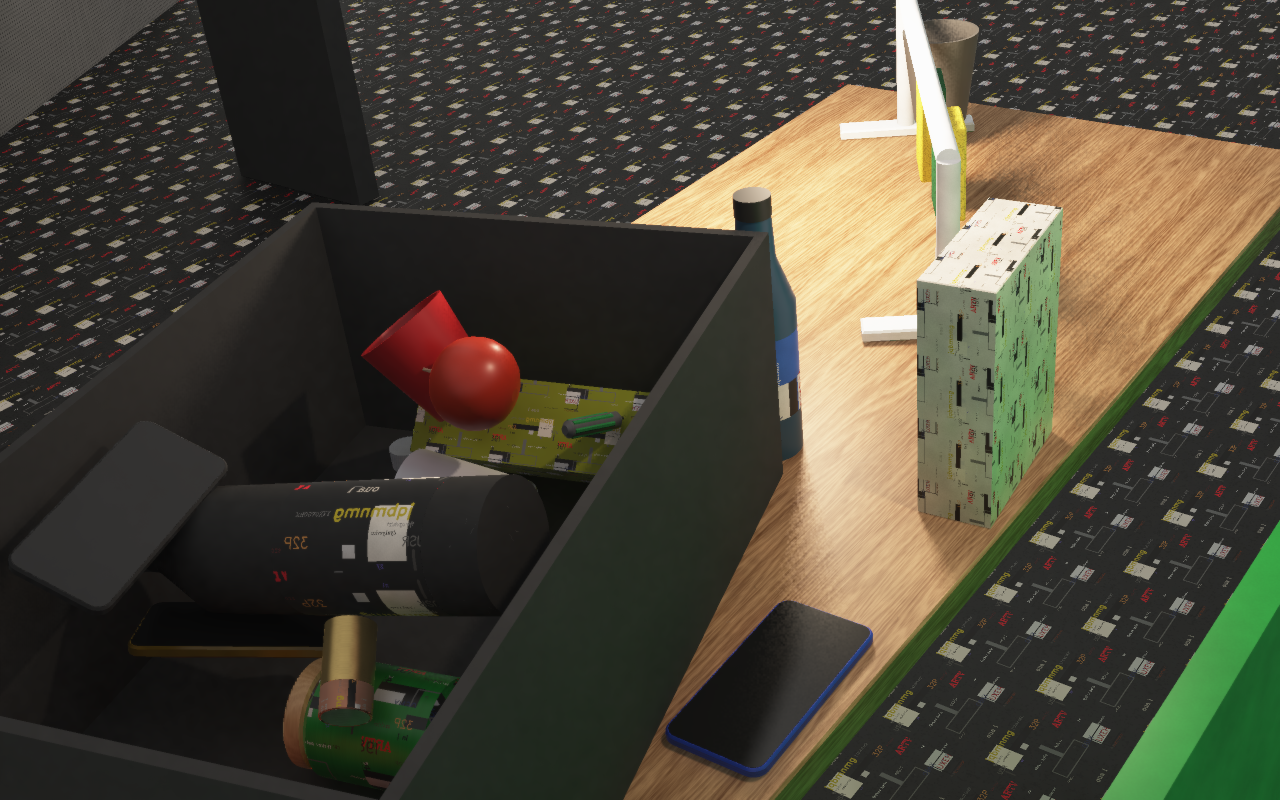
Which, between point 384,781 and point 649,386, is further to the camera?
point 649,386

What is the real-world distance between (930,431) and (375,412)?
0.51 m

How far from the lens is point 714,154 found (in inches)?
155.95

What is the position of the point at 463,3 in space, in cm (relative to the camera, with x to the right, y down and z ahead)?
(-62.9, -141.3, 538.2)

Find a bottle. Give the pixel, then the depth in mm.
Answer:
(361, 547), 933 mm

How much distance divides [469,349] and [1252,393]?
2076 mm

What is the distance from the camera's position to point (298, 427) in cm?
127.3

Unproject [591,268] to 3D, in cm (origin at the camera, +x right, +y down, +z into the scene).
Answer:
(-3.8, -10.4, 119.8)

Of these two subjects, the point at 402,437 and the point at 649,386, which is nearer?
the point at 649,386

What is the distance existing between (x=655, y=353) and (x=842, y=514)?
0.20 m

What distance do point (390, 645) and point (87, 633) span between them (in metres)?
0.21

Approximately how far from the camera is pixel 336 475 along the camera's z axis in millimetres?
1309

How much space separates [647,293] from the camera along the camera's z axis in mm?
1191

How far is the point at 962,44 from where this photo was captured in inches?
66.91

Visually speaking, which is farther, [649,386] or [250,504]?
[649,386]

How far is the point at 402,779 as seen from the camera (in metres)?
0.69

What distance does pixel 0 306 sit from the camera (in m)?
3.60

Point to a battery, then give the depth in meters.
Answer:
[348, 671], 0.922 meters

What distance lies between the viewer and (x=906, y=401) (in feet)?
4.34
